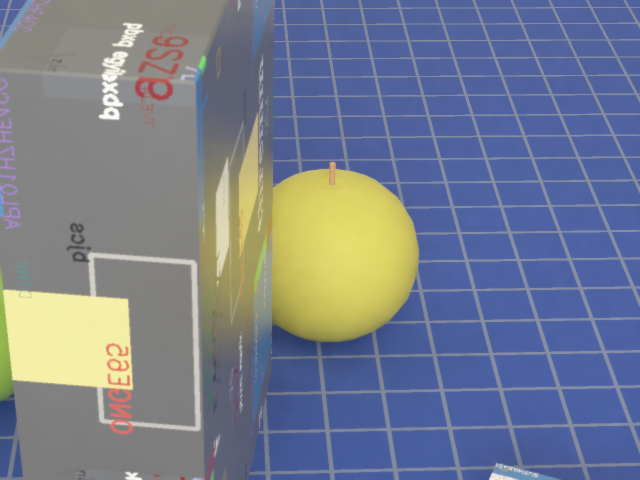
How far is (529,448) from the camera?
0.62m

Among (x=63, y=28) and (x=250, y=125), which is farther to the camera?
(x=250, y=125)

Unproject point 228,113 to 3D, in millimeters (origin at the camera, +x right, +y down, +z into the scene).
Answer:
(-28, -39, 470)

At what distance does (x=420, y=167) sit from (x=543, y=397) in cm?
20.4

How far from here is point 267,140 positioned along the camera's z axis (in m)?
0.58

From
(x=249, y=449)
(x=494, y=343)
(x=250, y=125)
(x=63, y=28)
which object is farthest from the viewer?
(x=494, y=343)

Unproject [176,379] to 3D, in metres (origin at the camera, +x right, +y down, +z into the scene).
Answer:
(-0.043, 0.042, 0.457)

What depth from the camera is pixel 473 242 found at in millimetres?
759

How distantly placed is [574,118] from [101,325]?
19.12 inches

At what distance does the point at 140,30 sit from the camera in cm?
43.0

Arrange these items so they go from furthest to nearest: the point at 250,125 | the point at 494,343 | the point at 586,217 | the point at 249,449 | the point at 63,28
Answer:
the point at 586,217 → the point at 494,343 → the point at 249,449 → the point at 250,125 → the point at 63,28

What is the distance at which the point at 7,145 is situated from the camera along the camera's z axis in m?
0.42

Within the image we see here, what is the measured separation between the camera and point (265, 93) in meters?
0.56

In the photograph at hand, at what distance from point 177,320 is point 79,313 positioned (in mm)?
29

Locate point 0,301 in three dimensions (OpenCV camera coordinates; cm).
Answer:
(-12.8, 2.5, 61.0)

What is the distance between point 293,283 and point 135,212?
222mm

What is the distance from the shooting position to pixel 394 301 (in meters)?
0.66

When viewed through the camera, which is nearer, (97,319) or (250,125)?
(97,319)

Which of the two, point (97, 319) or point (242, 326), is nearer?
point (97, 319)

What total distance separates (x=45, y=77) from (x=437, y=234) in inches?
15.10

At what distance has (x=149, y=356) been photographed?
0.45m

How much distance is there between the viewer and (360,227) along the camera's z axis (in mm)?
643

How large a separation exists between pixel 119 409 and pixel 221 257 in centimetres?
5.7
